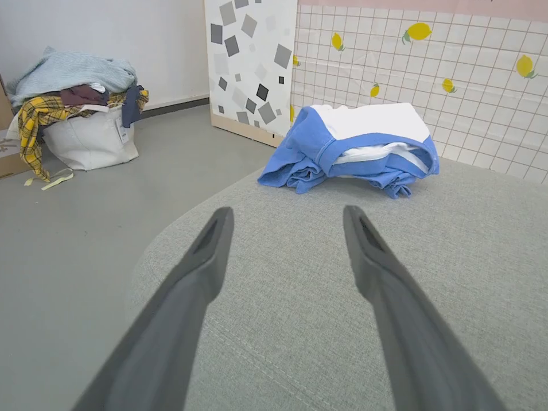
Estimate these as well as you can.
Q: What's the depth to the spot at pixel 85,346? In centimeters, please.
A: Around 57.5 centimeters.
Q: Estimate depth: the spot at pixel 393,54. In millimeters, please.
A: Around 906 millimeters.
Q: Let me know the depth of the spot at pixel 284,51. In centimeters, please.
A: Around 112.8 centimeters.
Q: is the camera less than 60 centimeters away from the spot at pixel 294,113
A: Nope.
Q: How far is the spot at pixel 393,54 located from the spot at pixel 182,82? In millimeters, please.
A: Around 1342 millimeters.
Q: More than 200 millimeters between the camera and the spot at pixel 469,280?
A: Yep.
